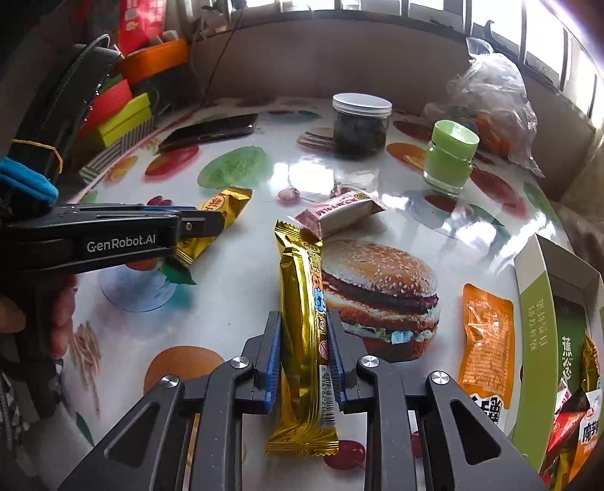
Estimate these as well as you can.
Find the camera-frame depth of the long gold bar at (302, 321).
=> 103 millimeters.
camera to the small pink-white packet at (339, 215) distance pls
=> 157 millimeters.
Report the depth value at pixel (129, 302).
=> 138 millimeters.
